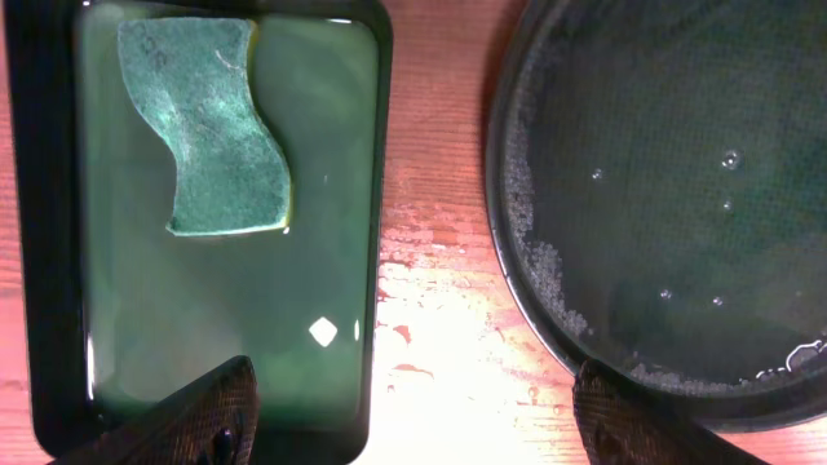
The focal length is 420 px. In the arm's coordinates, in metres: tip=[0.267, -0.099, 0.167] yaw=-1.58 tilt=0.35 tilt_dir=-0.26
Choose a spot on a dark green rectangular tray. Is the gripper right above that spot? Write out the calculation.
Dark green rectangular tray: at (323, 194)
Going straight down, the gripper lands at: (391, 252)
Error right in the picture ≈ -0.041 m
Error up in the picture ≈ 0.037 m
Picture right, in the arm's axes = (cos(yaw), sin(yaw)) = (cos(-1.58), sin(-1.58)) = (-0.009, -1.000)
Picture up, in the arm's axes = (-sin(yaw), cos(yaw)) = (1.000, -0.009)
Move = error right · picture right + error up · picture up = -0.041 · (-0.009, -1.000) + 0.037 · (1.000, -0.009) = (0.037, 0.041) m
New position = tip + move = (0.267, -0.099) + (0.037, 0.041) = (0.304, -0.058) m
Length of the move = √(0.037² + 0.041²) = 0.055 m
Lined up (within 0.02 m)? 0.055 ≥ 0.02, so no
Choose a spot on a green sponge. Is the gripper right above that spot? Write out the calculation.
Green sponge: at (221, 129)
Going straight down, the gripper lands at: (391, 252)
Error right in the picture ≈ -0.093 m
Error up in the picture ≈ 0.072 m
Picture right, in the arm's axes = (cos(yaw), sin(yaw)) = (cos(-1.58), sin(-1.58)) = (-0.009, -1.000)
Picture up, in the arm's axes = (-sin(yaw), cos(yaw)) = (1.000, -0.009)
Move = error right · picture right + error up · picture up = -0.093 · (-0.009, -1.000) + 0.072 · (1.000, -0.009) = (0.073, 0.092) m
New position = tip + move = (0.267, -0.099) + (0.073, 0.092) = (0.340, -0.007) m
Length of the move = √(0.073² + 0.092²) = 0.117 m
Lined up (within 0.02 m)? 0.117 ≥ 0.02, so no
